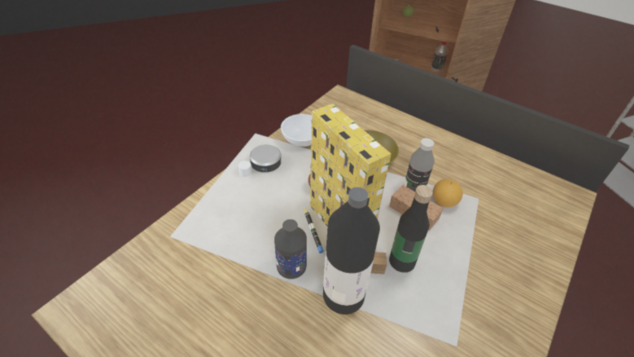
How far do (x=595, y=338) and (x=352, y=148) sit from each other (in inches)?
66.18

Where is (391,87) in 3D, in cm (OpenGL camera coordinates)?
(25.8, 31.2, -135.6)

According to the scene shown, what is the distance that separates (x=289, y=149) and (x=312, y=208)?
23.4cm

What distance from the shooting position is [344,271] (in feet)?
2.258

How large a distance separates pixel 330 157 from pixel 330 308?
303 mm

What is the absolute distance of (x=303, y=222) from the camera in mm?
961

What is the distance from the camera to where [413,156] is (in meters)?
0.947

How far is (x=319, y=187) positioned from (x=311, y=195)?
6.4 cm

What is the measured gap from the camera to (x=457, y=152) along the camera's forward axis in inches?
45.41

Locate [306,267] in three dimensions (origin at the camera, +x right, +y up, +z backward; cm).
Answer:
(-2.3, -19.5, -87.1)

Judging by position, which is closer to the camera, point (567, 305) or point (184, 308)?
point (184, 308)

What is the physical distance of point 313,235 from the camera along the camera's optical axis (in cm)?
92.2

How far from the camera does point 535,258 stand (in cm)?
90.3

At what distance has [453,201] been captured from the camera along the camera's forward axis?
963 millimetres

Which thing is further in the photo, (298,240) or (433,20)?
(433,20)

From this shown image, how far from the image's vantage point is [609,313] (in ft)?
5.865

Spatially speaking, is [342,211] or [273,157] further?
[273,157]
